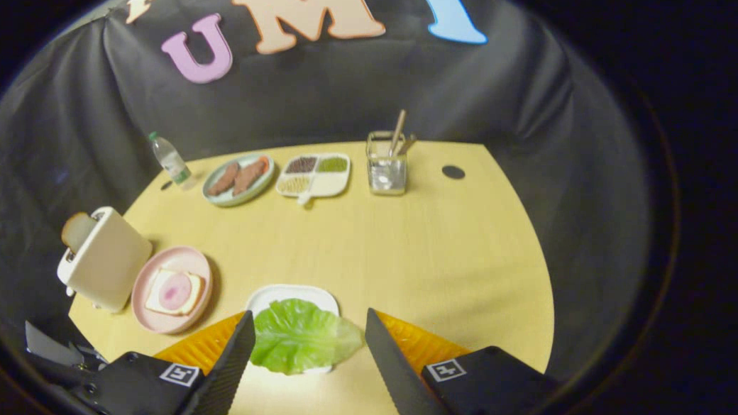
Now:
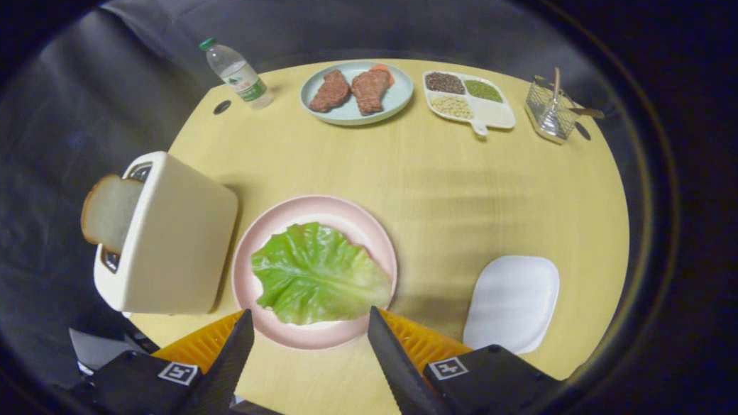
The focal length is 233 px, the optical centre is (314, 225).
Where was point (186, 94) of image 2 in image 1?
[148, 167]
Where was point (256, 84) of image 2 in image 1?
[183, 171]
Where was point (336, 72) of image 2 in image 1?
[235, 164]
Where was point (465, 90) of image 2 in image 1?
[314, 168]
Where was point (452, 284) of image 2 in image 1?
[247, 308]
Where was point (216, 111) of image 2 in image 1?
[162, 188]
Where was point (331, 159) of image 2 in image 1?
[205, 228]
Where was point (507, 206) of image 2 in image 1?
[310, 254]
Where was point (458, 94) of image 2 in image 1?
[305, 173]
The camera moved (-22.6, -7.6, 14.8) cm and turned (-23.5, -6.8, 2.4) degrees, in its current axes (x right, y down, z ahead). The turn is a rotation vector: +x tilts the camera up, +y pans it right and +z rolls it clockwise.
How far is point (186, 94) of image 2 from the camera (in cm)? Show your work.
In image 1: (148, 167)
Lens distortion: too large to triangulate
Depth by eye ≈ 60.5 cm
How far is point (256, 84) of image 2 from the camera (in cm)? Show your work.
In image 1: (183, 171)
Lens distortion: too large to triangulate
Depth by eye ≈ 38.2 cm
